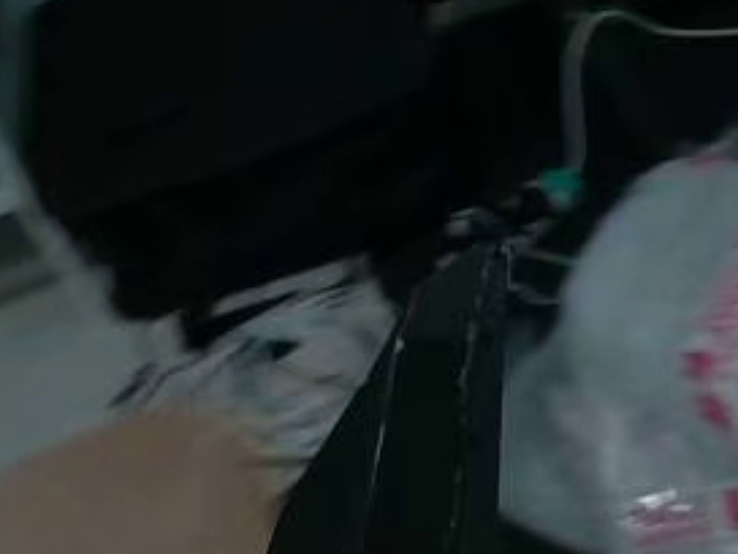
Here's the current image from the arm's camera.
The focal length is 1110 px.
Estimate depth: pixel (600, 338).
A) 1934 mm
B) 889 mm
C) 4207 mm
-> B
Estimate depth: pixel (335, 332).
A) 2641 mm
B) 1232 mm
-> B
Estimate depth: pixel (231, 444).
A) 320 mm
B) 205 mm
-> A
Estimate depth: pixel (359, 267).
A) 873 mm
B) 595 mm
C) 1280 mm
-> C
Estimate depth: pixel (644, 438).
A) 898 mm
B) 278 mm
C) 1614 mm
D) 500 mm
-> A
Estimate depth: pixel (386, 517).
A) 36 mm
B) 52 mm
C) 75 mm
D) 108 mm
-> C
